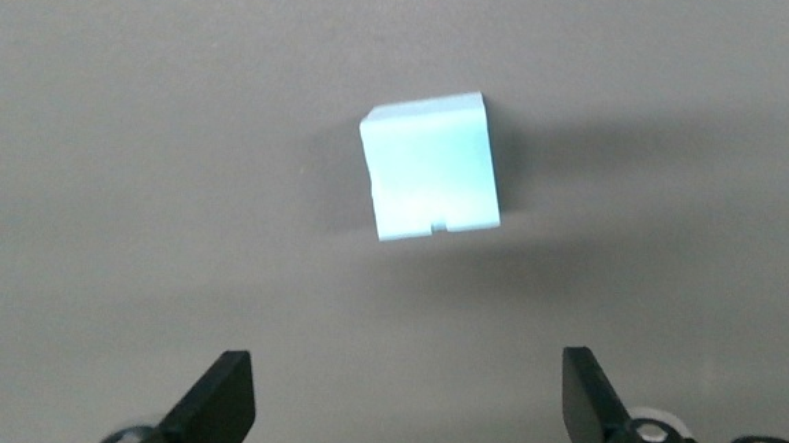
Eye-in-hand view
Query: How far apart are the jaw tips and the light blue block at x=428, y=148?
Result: 0.116 metres
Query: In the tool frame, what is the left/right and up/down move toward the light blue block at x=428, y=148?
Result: 0.003 metres to the right, 0.070 metres up
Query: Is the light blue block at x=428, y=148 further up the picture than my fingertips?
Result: yes
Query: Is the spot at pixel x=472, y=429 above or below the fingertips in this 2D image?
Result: below
